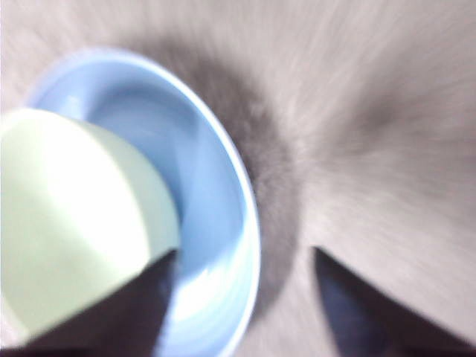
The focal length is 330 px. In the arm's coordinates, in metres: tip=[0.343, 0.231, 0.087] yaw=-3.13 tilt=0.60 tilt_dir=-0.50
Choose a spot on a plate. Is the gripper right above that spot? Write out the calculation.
Plate: at (212, 193)
Spot straight below the gripper: (300, 228)
Gap right in the picture ≈ -0.047 m
Gap up in the picture ≈ 0.016 m
Picture right, in the arm's axes = (cos(yaw), sin(yaw)) = (cos(-3.13), sin(-3.13)) = (-1.000, -0.012)
Picture up, in the arm's axes = (-sin(yaw), cos(yaw)) = (0.012, -1.000)
Move = gap right × picture right + gap up × picture up = -0.047 × (-1.000, -0.012) + 0.016 × (0.012, -1.000) = (0.047, -0.015) m
Target = tip + move = (0.343, 0.231) + (0.047, -0.015) = (0.390, 0.216) m
Length of the move = √(0.047² + (-0.015)²) = 0.049 m
Lined up (within 0.02 m)? 0.049 ≥ 0.02, so no
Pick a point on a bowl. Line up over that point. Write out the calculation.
Bowl: at (75, 216)
Spot straight below the gripper: (300, 228)
Gap right in the picture ≈ -0.119 m
Gap up in the picture ≈ 0.000 m
Picture right, in the arm's axes = (cos(yaw), sin(yaw)) = (cos(-3.13), sin(-3.13)) = (-1.000, -0.012)
Picture up, in the arm's axes = (-sin(yaw), cos(yaw)) = (0.012, -1.000)
Move = gap right × picture right + gap up × picture up = -0.119 × (-1.000, -0.012) + 0.000 × (0.012, -1.000) = (0.119, 0.001) m
Target = tip + move = (0.343, 0.231) + (0.119, 0.001) = (0.462, 0.232) m
Length of the move = √(0.119² + 0.001²) = 0.119 m
Lined up before moving (within 0.02 m)? 0.119 ≥ 0.02, so no
